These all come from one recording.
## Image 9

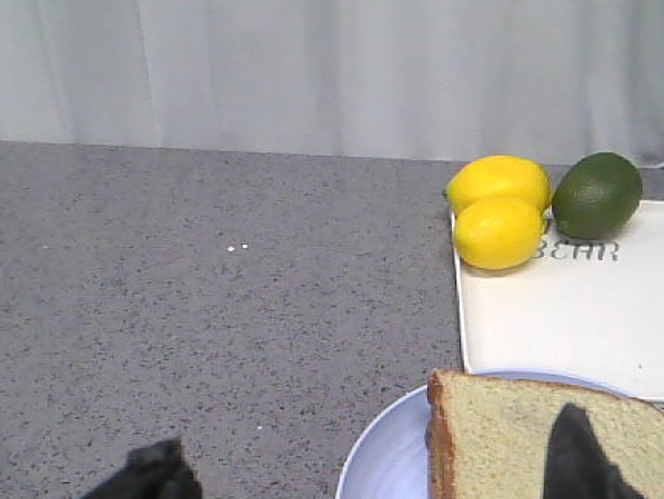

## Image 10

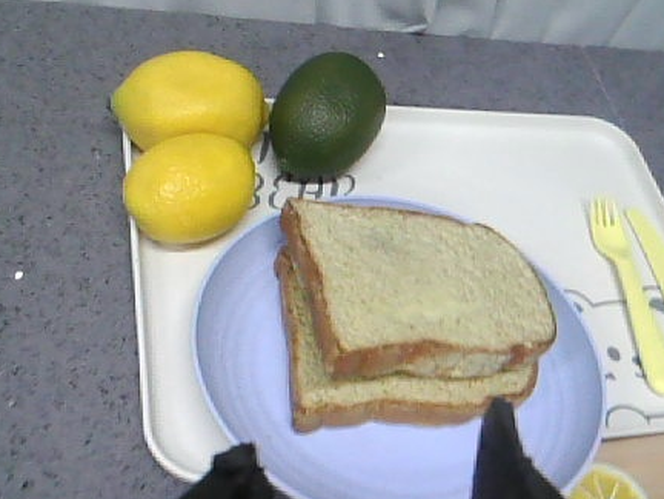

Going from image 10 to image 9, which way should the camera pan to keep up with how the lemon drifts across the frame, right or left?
right
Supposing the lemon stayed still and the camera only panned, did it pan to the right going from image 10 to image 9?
no
